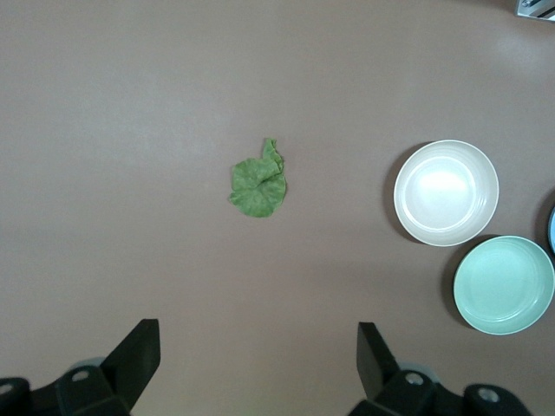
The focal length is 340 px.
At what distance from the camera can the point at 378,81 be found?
616 mm

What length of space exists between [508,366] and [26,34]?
1.119 meters

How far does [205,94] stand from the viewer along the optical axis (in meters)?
0.611

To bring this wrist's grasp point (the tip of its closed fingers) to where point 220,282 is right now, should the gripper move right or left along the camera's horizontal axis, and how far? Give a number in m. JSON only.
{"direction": "left", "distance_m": 0.105}

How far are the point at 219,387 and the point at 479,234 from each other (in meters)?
0.600

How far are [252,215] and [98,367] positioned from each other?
0.528 metres

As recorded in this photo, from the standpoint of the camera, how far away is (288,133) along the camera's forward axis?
2.043ft

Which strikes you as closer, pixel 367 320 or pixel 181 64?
pixel 181 64

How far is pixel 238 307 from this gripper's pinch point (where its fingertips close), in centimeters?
51.5

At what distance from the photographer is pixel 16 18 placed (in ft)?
1.925

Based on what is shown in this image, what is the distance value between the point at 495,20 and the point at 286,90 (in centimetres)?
40.2

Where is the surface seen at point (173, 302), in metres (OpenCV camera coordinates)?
(-0.208, 0.176, 0.654)

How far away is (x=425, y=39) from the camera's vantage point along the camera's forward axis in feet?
1.998

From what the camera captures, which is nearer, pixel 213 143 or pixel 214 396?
pixel 213 143

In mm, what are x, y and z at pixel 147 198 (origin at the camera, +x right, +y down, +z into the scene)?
(-249, -24, 630)

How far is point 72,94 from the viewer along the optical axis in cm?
60.4

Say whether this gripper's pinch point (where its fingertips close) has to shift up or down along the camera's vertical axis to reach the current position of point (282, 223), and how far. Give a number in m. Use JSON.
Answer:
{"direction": "up", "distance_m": 0.040}

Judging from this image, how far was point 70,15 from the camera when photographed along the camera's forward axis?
1.931ft

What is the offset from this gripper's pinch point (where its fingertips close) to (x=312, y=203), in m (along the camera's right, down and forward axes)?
(0.072, -0.078, 0.475)

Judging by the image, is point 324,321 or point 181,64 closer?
point 181,64

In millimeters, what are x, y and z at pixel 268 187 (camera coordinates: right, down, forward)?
(-22, -45, 624)

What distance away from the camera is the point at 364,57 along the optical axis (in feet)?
2.002

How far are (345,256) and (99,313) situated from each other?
0.494 meters

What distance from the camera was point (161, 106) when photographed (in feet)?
2.005

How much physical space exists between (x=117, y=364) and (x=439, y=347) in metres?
0.716
